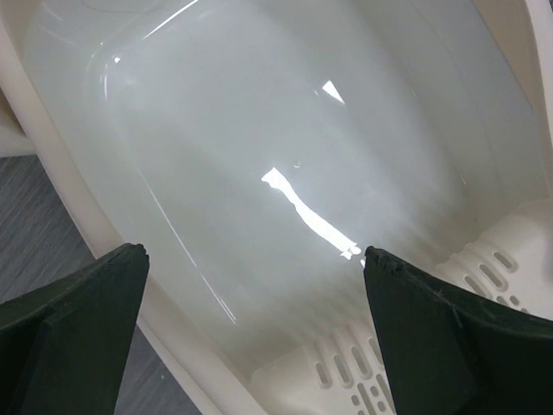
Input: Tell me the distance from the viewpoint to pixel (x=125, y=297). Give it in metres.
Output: 0.124
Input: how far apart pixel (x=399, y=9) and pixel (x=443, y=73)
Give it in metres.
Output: 0.059
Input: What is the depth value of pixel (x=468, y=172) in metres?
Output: 0.320
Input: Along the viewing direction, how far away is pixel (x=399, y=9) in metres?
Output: 0.296
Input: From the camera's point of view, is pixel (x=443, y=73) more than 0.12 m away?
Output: yes
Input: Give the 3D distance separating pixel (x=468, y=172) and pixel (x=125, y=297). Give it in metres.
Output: 0.289
